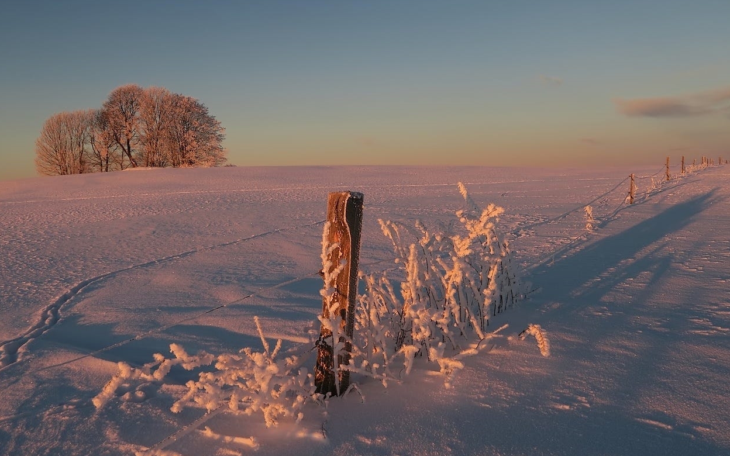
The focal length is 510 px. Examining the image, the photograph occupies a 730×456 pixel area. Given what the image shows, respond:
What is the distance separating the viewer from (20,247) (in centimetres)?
827

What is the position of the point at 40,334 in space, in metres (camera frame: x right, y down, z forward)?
(-2.93, 0.96, 4.49)

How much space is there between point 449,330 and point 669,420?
1.61 metres

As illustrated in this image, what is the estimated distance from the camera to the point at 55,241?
8.73 metres

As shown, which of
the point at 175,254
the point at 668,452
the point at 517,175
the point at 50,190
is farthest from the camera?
the point at 517,175

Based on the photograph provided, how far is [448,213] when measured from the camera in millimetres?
11950

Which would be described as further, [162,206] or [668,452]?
[162,206]

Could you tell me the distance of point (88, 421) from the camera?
2.89 meters

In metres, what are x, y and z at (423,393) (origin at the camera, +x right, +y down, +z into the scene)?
(0.35, 0.98, 3.02)

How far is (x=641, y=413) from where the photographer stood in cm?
274

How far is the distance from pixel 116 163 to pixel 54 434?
4009cm

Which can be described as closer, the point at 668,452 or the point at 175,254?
the point at 668,452

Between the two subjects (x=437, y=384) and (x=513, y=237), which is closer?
(x=437, y=384)

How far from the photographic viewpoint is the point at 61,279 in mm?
6315

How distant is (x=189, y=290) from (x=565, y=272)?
4401mm

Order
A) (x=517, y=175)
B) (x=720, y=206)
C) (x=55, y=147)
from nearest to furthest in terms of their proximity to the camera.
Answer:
(x=720, y=206) < (x=517, y=175) < (x=55, y=147)

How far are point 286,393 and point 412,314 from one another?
921mm

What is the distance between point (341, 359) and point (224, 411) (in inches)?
28.5

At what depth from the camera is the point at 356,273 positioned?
9.87 ft

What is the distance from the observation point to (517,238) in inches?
341

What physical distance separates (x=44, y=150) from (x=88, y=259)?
35.2 meters

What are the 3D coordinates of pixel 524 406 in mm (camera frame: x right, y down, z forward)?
(881, 986, 2835)

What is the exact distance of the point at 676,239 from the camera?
770cm
